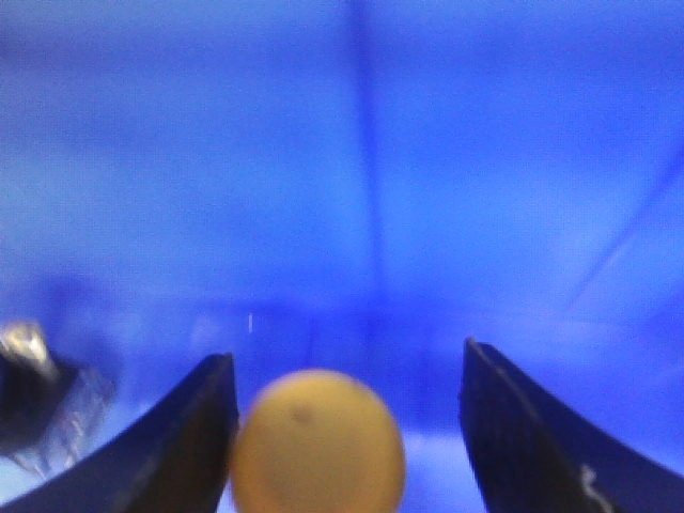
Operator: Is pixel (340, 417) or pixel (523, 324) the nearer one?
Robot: pixel (340, 417)
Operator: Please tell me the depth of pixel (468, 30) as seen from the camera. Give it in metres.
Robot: approx. 0.09 m
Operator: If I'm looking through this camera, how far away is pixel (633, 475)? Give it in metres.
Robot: approx. 0.07 m
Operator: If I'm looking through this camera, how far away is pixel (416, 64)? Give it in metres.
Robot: approx. 0.10 m
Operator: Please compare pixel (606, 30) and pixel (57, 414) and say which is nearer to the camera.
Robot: pixel (606, 30)
